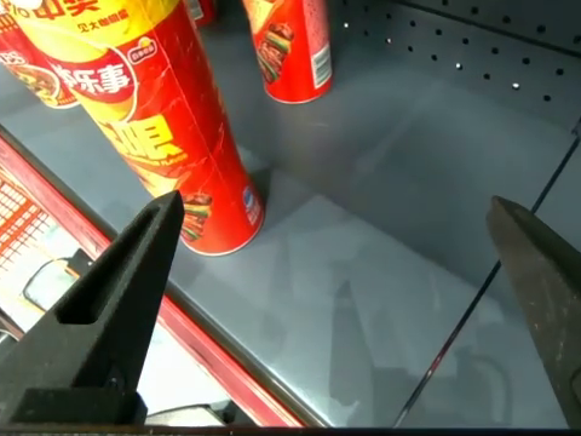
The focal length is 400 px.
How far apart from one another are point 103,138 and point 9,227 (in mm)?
861

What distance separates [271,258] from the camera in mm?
292

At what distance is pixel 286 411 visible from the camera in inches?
9.42

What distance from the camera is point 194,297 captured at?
0.287 metres

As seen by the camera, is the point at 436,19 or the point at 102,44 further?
the point at 436,19

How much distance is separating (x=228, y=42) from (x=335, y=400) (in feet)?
1.228

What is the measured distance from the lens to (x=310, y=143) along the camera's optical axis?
1.116 ft

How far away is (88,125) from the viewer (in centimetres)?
40.0

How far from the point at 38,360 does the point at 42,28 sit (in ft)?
0.414

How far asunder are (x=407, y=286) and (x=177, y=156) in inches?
6.60

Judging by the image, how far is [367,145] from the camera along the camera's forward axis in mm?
329

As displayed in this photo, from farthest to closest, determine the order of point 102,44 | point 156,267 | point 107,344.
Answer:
point 102,44 → point 156,267 → point 107,344

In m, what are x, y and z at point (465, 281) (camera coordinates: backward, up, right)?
(-0.259, -0.042, 0.117)

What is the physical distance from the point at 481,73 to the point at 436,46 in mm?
45

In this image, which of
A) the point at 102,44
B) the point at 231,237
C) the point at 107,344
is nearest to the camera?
the point at 107,344

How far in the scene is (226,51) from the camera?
430mm

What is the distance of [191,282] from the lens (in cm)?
29.3

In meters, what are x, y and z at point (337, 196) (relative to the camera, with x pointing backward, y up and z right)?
(-0.309, 0.016, 0.036)

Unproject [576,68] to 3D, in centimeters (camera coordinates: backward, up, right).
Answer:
(-27.0, 10.6, 20.3)

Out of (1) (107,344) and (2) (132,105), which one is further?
(2) (132,105)

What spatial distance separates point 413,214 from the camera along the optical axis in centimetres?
28.9

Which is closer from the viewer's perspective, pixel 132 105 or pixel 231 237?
pixel 132 105

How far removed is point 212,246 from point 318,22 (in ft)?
0.635
